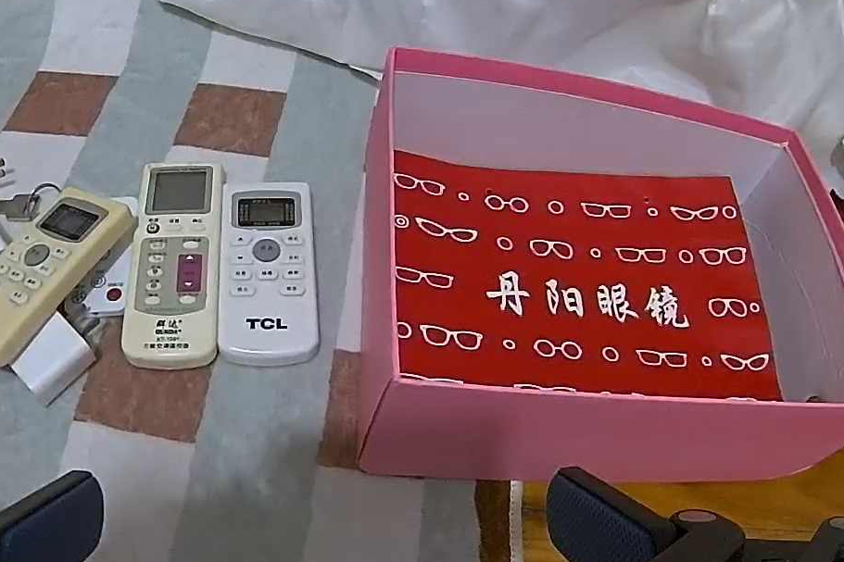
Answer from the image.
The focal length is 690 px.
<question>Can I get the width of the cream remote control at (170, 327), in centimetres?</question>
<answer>5.1 centimetres</answer>
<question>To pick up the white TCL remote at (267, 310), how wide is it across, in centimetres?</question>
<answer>5.3 centimetres</answer>
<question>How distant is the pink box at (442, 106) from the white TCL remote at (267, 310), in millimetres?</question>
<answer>158 millimetres</answer>
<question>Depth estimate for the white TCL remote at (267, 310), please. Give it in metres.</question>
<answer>0.383 metres</answer>
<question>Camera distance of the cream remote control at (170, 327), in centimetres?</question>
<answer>37.1 centimetres</answer>
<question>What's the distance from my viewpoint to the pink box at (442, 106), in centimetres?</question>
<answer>38.9 centimetres</answer>
